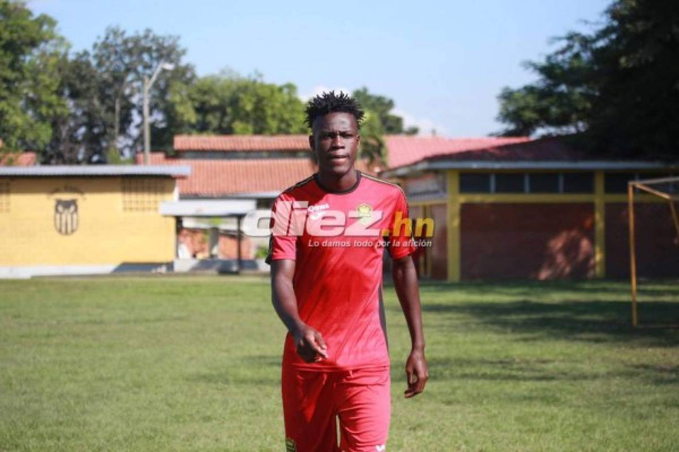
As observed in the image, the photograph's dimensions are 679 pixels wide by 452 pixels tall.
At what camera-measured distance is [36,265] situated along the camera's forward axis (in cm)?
4131

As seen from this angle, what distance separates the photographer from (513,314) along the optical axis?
72.5 feet

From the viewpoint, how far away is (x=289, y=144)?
55.9 metres

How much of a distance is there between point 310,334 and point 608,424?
18.1ft

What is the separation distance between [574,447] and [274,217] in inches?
166

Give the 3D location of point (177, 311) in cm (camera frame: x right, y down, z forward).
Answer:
(-356, 188, 2303)

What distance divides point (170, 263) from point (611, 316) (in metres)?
23.9

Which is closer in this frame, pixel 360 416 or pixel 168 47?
pixel 360 416

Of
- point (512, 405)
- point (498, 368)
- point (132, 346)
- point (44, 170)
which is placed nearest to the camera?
point (512, 405)

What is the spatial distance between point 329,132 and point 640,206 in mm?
34520

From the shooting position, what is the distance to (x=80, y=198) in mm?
41375

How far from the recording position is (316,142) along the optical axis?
199 inches

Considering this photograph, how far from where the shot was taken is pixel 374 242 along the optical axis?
5.08m

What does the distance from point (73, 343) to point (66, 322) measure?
3.92 m

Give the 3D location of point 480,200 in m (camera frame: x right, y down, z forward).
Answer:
(5.00, -0.90, 37.28)

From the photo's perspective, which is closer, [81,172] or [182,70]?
[81,172]

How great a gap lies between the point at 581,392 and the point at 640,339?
233 inches

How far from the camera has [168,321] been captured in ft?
67.8

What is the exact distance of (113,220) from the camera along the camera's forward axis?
4147 centimetres

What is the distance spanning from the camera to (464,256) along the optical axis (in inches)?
1475

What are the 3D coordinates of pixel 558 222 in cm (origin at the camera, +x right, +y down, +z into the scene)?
(791, -11, 3781)

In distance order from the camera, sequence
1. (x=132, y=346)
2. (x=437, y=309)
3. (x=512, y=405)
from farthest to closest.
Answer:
1. (x=437, y=309)
2. (x=132, y=346)
3. (x=512, y=405)

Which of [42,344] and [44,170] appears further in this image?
[44,170]
